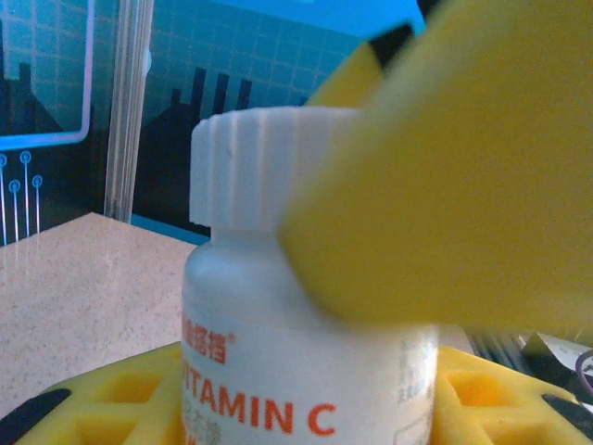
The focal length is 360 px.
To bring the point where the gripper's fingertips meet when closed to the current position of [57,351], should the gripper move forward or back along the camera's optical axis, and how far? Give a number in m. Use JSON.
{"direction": "forward", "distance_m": 0.272}

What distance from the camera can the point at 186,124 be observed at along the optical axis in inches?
26.02

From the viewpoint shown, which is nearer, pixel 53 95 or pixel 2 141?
pixel 2 141

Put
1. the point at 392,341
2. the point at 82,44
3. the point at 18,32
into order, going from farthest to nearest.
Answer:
the point at 82,44, the point at 18,32, the point at 392,341

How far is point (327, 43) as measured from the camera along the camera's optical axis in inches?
22.85

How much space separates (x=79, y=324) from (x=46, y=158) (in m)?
0.28

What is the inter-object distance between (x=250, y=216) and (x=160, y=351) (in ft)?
0.15

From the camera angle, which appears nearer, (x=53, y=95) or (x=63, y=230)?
(x=53, y=95)

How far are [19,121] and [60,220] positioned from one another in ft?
0.60

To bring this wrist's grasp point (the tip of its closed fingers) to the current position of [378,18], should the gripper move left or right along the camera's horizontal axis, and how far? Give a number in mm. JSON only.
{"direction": "right", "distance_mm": 122}

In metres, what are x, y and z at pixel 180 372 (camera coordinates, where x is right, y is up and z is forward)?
(-0.022, -0.029, 0.068)

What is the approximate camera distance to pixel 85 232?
0.60m

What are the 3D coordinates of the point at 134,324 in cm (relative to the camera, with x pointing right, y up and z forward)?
(-19.4, -12.2, 43.0)

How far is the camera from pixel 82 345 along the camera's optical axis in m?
0.38

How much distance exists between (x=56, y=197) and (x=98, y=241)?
0.10 metres

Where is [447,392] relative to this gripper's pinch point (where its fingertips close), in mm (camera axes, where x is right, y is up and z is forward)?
(26, 4, -30)

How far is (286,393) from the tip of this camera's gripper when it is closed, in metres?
0.05

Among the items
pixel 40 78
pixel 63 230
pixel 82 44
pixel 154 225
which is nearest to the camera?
pixel 40 78

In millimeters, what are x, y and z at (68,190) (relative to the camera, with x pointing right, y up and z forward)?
(-384, 53, 602)

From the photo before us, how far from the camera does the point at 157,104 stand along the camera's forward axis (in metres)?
0.66

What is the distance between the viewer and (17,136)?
483mm

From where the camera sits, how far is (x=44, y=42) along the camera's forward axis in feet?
1.58

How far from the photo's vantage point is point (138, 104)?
0.65m

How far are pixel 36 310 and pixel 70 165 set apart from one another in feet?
0.91

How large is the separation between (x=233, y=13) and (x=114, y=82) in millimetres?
241

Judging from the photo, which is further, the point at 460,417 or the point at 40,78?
the point at 40,78

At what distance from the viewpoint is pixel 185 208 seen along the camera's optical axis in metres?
0.71
